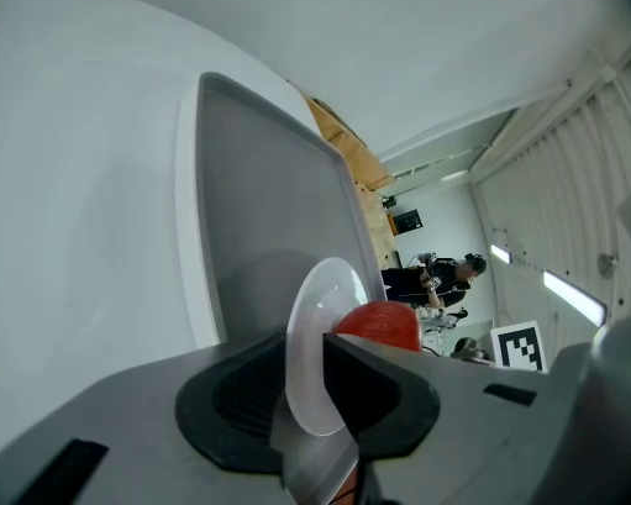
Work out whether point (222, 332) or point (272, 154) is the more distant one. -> Point (272, 154).
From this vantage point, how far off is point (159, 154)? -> 9.4 cm.
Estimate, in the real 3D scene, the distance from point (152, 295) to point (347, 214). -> 25.0 cm.
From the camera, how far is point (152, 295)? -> 7.9 cm.
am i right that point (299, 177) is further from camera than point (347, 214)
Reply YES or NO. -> NO.
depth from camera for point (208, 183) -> 10.1 cm.
